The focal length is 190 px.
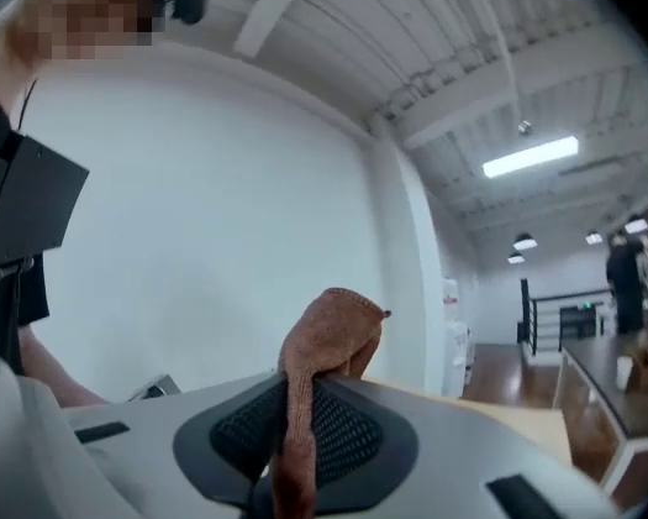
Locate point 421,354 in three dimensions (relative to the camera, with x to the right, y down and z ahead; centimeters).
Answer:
(71.7, 65.7, 117.2)

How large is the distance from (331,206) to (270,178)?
16.50 inches

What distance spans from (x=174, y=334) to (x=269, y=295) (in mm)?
404

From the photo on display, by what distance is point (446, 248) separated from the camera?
11.821 feet

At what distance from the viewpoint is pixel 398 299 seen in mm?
1363

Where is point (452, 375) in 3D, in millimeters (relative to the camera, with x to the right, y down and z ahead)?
(1332, 1115, 1497)

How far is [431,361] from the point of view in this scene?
120.7 cm

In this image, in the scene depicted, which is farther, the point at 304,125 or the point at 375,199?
the point at 375,199

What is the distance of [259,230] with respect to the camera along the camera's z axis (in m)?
0.796

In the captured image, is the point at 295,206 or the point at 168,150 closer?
the point at 168,150

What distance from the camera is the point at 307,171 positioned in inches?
43.11

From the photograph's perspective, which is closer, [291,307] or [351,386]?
[351,386]

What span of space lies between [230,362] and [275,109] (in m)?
1.488

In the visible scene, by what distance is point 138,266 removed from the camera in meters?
0.449

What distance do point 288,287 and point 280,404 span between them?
30.21 inches

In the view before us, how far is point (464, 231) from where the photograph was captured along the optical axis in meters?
4.564

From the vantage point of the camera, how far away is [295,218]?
949mm

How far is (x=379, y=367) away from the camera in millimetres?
1193

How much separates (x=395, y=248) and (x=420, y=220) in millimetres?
348

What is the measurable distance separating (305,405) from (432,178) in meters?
3.673

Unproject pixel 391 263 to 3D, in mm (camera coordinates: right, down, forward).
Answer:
(535, 29, 1439)

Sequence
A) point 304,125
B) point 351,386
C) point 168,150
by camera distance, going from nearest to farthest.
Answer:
point 351,386 → point 168,150 → point 304,125

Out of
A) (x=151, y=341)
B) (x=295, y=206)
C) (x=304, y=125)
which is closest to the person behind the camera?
(x=151, y=341)
